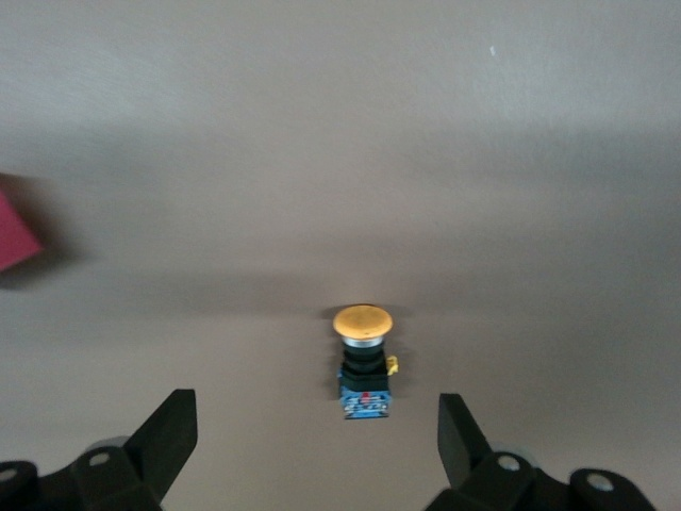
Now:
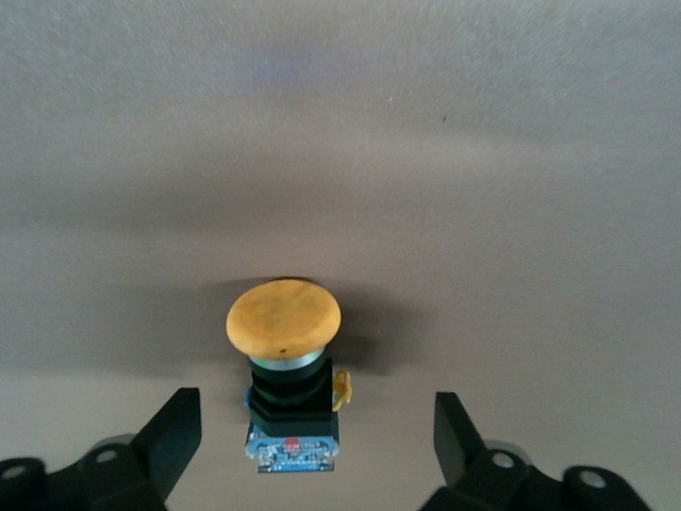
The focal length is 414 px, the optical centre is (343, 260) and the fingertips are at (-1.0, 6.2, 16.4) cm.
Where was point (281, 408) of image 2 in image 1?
[360, 372]
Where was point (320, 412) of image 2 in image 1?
[381, 375]
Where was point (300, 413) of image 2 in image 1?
[372, 375]
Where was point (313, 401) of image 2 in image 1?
[377, 369]
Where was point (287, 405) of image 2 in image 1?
[363, 371]
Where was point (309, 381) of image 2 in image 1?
[375, 356]
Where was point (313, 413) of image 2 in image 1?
[377, 375]
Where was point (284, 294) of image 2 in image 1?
[362, 311]
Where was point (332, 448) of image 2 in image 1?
[387, 400]
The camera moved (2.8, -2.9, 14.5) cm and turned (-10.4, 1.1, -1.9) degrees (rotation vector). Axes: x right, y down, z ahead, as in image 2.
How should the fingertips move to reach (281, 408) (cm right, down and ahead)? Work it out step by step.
Match in image 1: (360, 372)
Lens distortion: small
Without the rotation = (360, 372) rotated by (10.4, -1.1, 1.9) degrees = (349, 295)
Parallax in y = 295 - 408 = -113 px
Pixels from centre = 295 - 260 = 35 px
Depth = (focal length * move down - pixels from centre * move ahead) / parallax = (414 * (-2.9) - 35 * 14.5) / (-113) = (-1200.6 - 507.5) / (-113) = -1708.1 / (-113) = 15.1 cm
Right of the camera = (x - centre x) * depth / focal length = (281 - 343) * 15.1 / 414 = -2.3 cm
Down from the camera = (y - centre y) * depth / focal length = (408 - 260) * 15.1 / 414 = 5.4 cm
From the fingertips = (right, down, depth) - fingertips = (-2.3, 5.4, 15.1) - (-1.0, 6.2, 16.4) = (-1.3, -0.8, -1.3) cm
Is that point where the fingertips would close? yes
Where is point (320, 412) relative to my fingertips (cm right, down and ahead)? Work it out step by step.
Match in image 1: (381, 375)
Lens distortion: small
Without the rotation = (381, 375) rotated by (10.4, -1.1, 1.9) degrees = (369, 298)
Parallax in y = 298 - 412 = -114 px
Pixels from centre = 298 - 260 = 38 px
Depth = (focal length * move down - pixels from centre * move ahead) / parallax = (414 * (-2.9) - 38 * 14.5) / (-114) = (-1200.6 - 551) / (-114) = -1751.6 / (-114) = 15.4 cm
Right of the camera = (x - centre x) * depth / focal length = (320 - 343) * 15.4 / 414 = -0.9 cm
Down from the camera = (y - centre y) * depth / focal length = (412 - 260) * 15.4 / 414 = 5.7 cm
From the fingertips = (right, down, depth) - fingertips = (-0.9, 5.7, 15.4) - (-1.0, 6.2, 16.4) = (0.1, -0.5, -1.0) cm
Is that point where the fingertips would close? yes
